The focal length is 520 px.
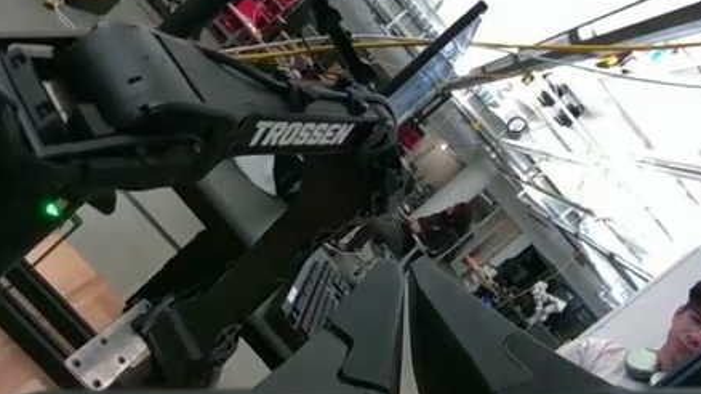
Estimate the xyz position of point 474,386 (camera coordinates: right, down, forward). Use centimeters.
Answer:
(1.5, 2.3, 6.3)

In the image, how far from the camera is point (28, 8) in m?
3.276

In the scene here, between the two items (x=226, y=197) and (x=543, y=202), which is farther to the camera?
(x=543, y=202)

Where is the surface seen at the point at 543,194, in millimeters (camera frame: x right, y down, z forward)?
(1717, -21, 4578)

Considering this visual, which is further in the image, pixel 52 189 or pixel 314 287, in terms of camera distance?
pixel 314 287

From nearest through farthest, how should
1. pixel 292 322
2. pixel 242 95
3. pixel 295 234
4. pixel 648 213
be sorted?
1. pixel 242 95
2. pixel 295 234
3. pixel 292 322
4. pixel 648 213

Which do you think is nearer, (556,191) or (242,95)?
(242,95)

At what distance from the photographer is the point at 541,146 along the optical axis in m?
4.603

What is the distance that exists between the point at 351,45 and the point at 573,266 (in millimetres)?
4092

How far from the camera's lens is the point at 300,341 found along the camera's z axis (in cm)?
86.8

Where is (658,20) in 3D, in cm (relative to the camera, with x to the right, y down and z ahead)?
(115.3, -66.2, 189.9)

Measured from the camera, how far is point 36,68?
0.234m

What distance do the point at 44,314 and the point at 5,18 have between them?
3118 mm

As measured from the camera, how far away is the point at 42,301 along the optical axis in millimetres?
579

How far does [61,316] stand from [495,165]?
14.411ft

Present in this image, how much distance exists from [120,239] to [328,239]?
6.997 feet

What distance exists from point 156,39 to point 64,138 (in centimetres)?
7.5

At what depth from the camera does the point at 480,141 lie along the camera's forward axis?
4.670 metres

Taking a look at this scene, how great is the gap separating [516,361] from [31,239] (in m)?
0.232

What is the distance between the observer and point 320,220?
1.516ft

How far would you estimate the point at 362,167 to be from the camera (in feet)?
1.368

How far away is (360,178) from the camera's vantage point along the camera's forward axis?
0.437 metres

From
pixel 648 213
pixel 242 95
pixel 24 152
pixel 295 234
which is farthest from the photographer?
pixel 648 213
